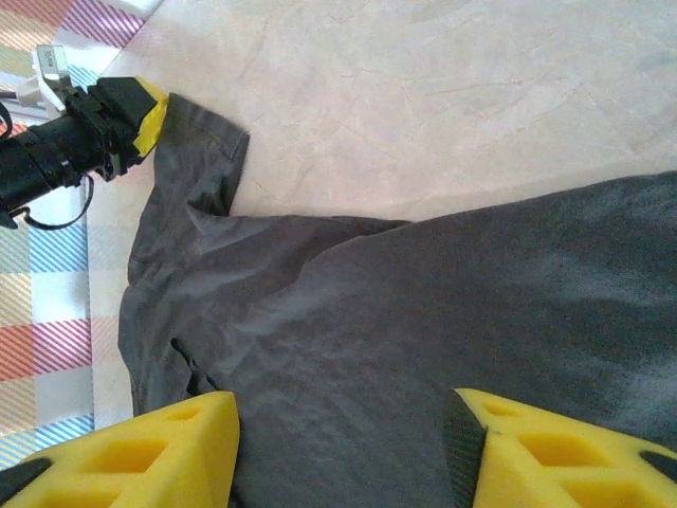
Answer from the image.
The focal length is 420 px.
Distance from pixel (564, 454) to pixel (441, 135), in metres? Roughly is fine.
0.20 meters

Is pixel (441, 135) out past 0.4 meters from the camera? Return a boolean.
false

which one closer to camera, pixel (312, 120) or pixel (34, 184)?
pixel (312, 120)

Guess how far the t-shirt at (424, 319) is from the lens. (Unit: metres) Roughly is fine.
0.25 meters

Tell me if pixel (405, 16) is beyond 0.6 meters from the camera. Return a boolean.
false

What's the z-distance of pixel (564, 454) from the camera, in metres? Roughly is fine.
0.07 meters

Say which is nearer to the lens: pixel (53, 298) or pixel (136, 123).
pixel (136, 123)

